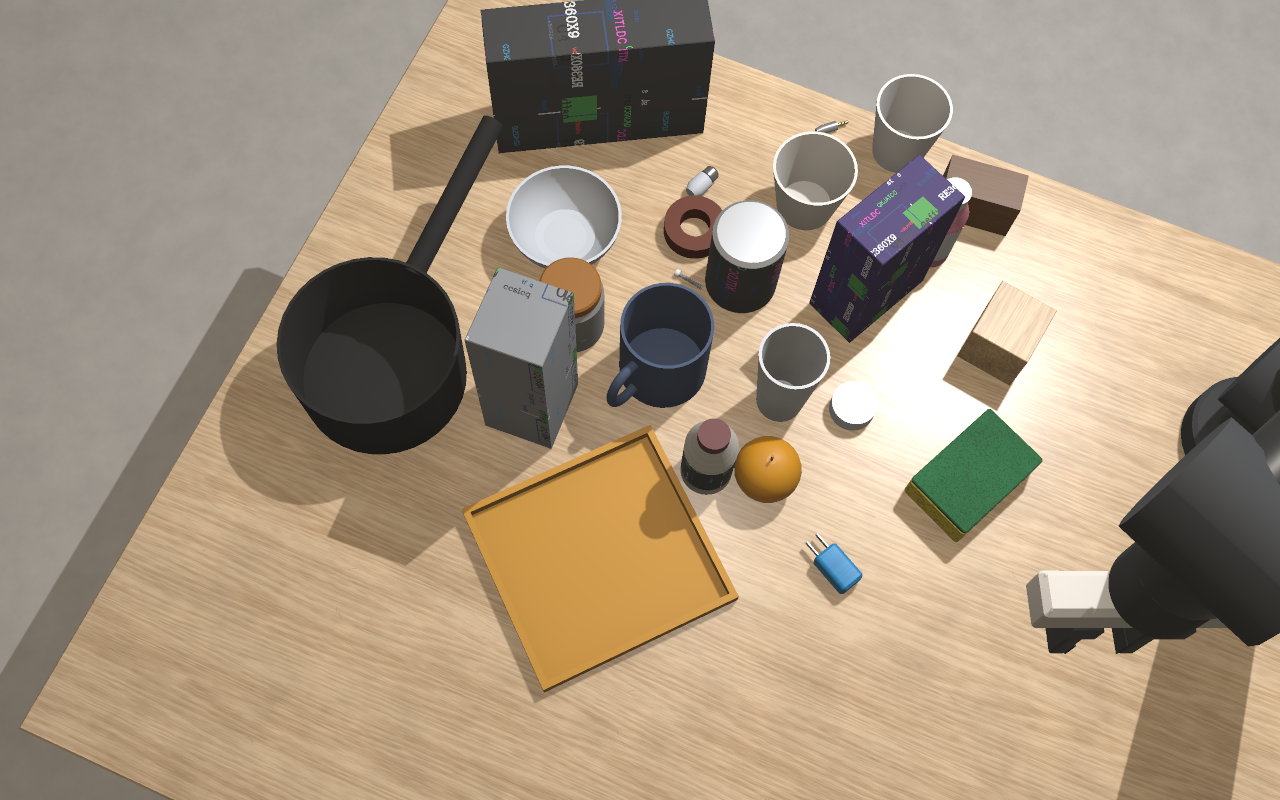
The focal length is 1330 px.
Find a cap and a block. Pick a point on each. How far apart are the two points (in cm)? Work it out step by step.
Cap: at (853, 405), depth ≈ 130.9 cm
Block: at (990, 193), depth ≈ 135.7 cm
Difference across the image ≈ 26.2 cm
Depth difference = 135.7 − 130.9 = 4.8 cm
Straight-line distance = √(difference across the image² + depth difference²) = √(26.2² + 4.8²) = 26.6 cm
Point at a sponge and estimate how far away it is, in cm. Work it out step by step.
Position in the image: (972, 475)
Opposite edges: (928, 515), (1016, 433)
Apparent span = √((1016 − 928)² + (515 − 433)²) = 120 px
Real span ≈ 11.9 cm
Distance from the camera = focal length × real span ÷ apparent span = 1330 × 11.9 ÷ 120 = 131.9 cm
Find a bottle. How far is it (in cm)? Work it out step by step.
Position in the image: (709, 456)
Opposite edges: (683, 450), (734, 462)
Apparent span = √((734 − 683)² + (462 − 450)²) = 52 px
Real span ≈ 4.8 cm
Distance from the camera = focal length × real span ÷ apparent span = 1330 × 4.8 ÷ 52 = 122.8 cm
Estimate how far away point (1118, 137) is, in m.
2.24
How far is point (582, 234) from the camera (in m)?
1.39
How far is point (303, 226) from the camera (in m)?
2.14
